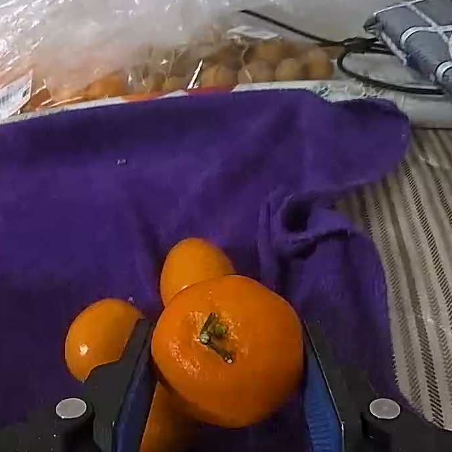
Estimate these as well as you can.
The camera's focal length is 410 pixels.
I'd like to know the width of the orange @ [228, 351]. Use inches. Approx. 1.5 inches.
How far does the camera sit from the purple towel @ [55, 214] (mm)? Approx. 234 millimeters.
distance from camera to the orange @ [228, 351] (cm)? Approx. 9.5 centimeters.
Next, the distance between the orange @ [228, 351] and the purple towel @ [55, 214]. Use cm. Approx. 17.8 centimeters.
